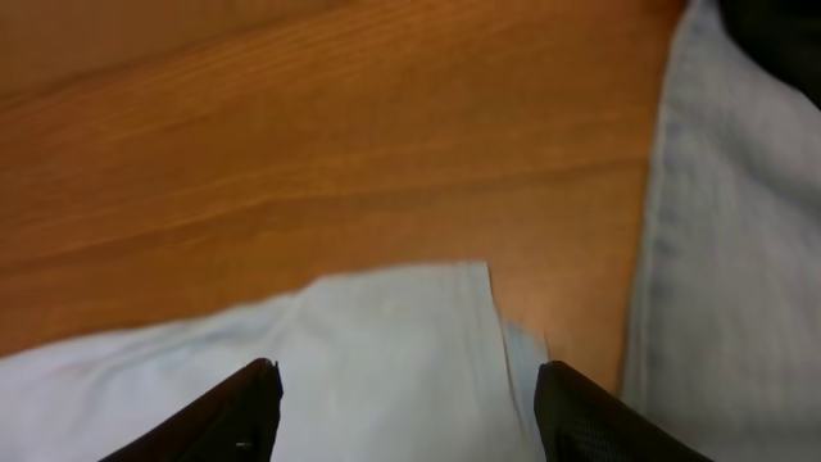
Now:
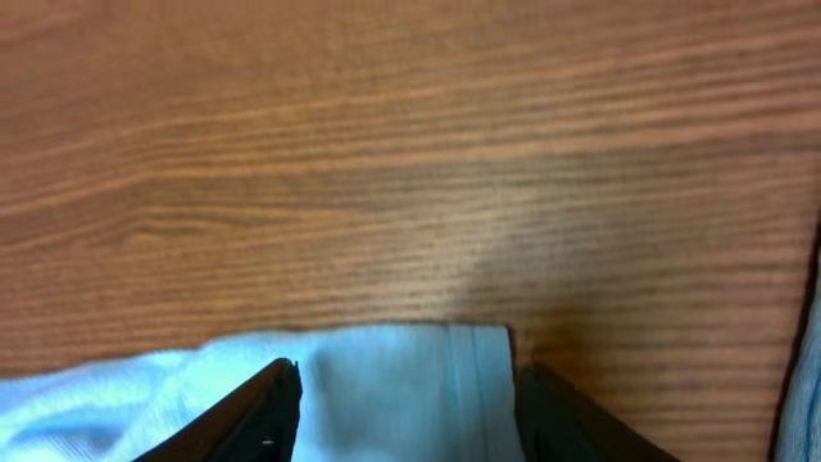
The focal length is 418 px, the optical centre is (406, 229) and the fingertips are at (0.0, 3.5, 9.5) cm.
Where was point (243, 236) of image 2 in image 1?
[331, 229]
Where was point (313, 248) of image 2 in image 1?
[374, 233]
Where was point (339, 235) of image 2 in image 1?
[389, 225]
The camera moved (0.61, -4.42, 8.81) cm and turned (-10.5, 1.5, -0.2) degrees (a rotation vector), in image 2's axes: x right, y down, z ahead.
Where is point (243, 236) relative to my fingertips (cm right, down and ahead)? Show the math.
Match in image 1: (331, 229)
Lens distortion: small
With the camera's turn undone = (331, 229) rotated by (10.5, -1.5, 0.2) degrees = (318, 151)
Parallax in y = 151 - 236 = -85 px
Pixels from centre = 151 - 229 = -78 px
Depth = (focal length · move down - pixels from centre · move ahead) / parallax = (418 · (-4.42) - (-78) · 8.81) / (-85) = (-1847.56 - (-687.18)) / (-85) = -1160.38 / (-85) = 13.7 cm
Right of the camera = (x - centre x) · depth / focal length = (243 - 406) · 13.7 / 418 = -5.3 cm
Down from the camera = (y - centre y) · depth / focal length = (236 - 229) · 13.7 / 418 = 0.2 cm
From the fingertips = (right, down, depth) - fingertips = (-5.3, 0.2, 13.7) - (0.0, 3.5, 9.5) = (-5.3, -3.3, 4.2) cm
Between the fingers? no
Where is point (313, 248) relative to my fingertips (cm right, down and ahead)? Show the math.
Match in image 1: (374, 233)
Lens distortion: small
With the camera's turn undone = (374, 233) rotated by (10.5, -1.5, 0.2) degrees = (362, 155)
Parallax in y = 155 - 248 = -93 px
Pixels from centre = 155 - 229 = -74 px
Depth = (focal length · move down - pixels from centre · move ahead) / parallax = (418 · (-4.42) - (-74) · 8.81) / (-93) = (-1847.56 - (-651.94)) / (-93) = -1195.62 / (-93) = 12.9 cm
Right of the camera = (x - centre x) · depth / focal length = (313 - 406) · 12.9 / 418 = -2.9 cm
Down from the camera = (y - centre y) · depth / focal length = (248 - 229) · 12.9 / 418 = 0.6 cm
From the fingertips = (right, down, depth) - fingertips = (-2.9, 0.6, 12.9) - (0.0, 3.5, 9.5) = (-2.9, -2.9, 3.4) cm
Between the fingers? no
